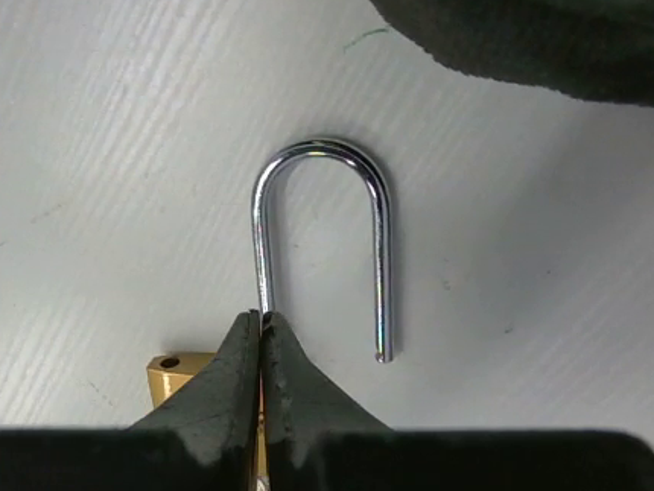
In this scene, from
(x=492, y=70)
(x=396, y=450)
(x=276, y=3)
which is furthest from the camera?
(x=276, y=3)

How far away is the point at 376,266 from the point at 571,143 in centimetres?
6.9

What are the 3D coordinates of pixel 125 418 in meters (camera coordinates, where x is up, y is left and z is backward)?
(-0.074, 0.086, -0.245)

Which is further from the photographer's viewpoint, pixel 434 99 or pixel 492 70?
pixel 434 99

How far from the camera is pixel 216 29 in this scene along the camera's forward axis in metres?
0.184

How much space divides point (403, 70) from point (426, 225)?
0.049m

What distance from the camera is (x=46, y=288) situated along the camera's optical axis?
8.98 inches

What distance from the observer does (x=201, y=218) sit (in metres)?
0.207

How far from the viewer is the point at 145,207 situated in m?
0.209

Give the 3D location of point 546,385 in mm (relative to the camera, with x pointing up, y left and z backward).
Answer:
(-48, -74, -208)

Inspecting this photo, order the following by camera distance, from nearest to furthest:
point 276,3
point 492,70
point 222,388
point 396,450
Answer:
point 396,450, point 222,388, point 492,70, point 276,3

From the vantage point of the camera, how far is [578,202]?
185 millimetres

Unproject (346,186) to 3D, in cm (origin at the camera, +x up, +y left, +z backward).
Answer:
(1.9, -0.6, -19.5)

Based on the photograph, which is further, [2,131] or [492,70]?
[2,131]

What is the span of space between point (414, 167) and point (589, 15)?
96 mm

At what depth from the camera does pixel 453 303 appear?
0.666ft

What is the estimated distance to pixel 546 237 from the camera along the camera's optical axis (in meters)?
0.190

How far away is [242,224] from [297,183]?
25 millimetres

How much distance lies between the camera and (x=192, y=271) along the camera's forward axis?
8.45 inches

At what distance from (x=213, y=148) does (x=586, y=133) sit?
0.114 metres

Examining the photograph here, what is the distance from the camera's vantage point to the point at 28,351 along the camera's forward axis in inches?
9.49

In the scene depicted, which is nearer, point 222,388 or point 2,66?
point 222,388

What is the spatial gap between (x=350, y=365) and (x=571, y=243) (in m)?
0.084
